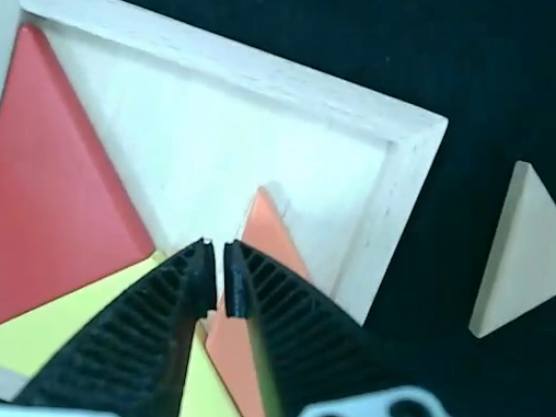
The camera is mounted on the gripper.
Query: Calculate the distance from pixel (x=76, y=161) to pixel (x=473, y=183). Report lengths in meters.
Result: 0.107
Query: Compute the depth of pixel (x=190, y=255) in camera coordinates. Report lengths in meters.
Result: 0.122
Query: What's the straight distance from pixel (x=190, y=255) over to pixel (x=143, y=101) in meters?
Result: 0.045
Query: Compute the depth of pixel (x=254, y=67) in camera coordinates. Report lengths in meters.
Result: 0.128
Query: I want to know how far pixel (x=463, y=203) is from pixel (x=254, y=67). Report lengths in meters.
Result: 0.067
